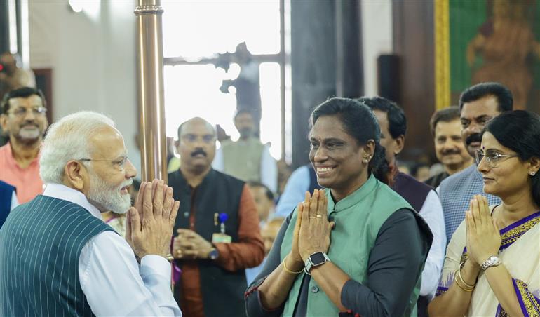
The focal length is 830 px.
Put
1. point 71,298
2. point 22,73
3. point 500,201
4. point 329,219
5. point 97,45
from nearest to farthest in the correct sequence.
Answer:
point 71,298 → point 329,219 → point 500,201 → point 22,73 → point 97,45

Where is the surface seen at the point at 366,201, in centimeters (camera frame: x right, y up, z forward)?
(33, -15, 285)

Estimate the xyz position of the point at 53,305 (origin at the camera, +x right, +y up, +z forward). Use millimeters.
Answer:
(-627, -426, 2410)

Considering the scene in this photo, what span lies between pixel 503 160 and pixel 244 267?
6.09 ft

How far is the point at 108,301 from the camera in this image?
2.39 metres

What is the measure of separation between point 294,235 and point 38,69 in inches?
494

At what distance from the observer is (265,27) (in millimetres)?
14234

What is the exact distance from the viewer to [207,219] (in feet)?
14.8

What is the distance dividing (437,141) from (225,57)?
19.6 feet

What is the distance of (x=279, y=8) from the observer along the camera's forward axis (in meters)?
13.9

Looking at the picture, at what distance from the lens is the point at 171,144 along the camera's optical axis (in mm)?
10117

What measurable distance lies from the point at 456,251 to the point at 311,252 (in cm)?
65

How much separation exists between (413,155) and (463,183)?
7.09 m

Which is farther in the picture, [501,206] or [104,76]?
[104,76]

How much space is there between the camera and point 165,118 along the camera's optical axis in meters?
2.65

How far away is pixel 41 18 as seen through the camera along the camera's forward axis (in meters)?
14.4

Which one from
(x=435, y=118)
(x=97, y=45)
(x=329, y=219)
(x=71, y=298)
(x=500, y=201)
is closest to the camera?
(x=71, y=298)

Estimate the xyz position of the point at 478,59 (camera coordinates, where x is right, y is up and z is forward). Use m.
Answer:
(2.55, 1.21, 10.16)

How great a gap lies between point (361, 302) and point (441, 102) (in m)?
7.99

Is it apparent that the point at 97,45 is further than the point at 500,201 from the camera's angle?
Yes

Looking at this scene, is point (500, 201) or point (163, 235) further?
point (500, 201)

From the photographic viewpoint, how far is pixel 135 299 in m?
2.42

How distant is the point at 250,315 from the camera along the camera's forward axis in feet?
9.76
